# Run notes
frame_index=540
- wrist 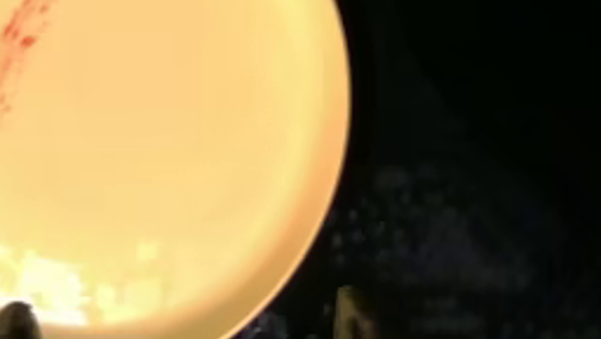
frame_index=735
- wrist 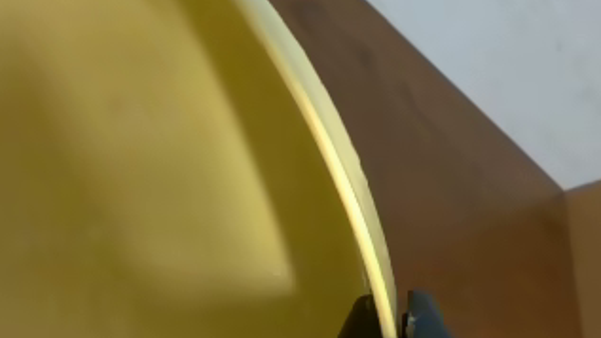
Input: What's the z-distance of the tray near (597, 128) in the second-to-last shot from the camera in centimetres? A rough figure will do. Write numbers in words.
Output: twenty-four centimetres
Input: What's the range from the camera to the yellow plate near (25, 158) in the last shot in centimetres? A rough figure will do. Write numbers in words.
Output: fourteen centimetres
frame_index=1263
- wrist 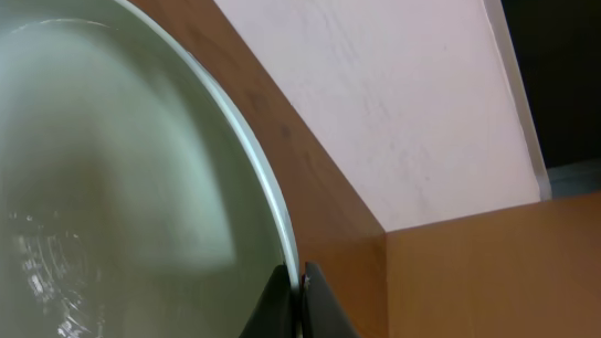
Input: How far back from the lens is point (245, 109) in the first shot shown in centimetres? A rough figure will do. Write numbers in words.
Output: twenty-four centimetres
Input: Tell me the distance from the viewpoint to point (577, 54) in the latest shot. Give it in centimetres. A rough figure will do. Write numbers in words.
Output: sixty-one centimetres
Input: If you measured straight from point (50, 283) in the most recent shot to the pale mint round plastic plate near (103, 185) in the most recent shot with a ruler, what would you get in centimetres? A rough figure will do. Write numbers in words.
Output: five centimetres
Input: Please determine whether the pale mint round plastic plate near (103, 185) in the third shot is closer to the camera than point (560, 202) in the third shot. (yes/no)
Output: yes
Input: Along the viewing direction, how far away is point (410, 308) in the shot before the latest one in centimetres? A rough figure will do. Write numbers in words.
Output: nine centimetres
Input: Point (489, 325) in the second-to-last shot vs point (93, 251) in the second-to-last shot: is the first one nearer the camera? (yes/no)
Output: no
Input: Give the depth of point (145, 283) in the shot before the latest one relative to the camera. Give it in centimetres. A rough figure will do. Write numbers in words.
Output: fourteen centimetres
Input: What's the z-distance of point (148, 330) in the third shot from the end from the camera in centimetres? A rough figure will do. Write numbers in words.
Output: twenty-five centimetres
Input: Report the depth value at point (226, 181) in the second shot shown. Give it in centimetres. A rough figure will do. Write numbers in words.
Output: twelve centimetres
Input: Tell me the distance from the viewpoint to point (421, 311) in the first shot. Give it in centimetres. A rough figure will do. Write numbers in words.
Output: twenty-five centimetres
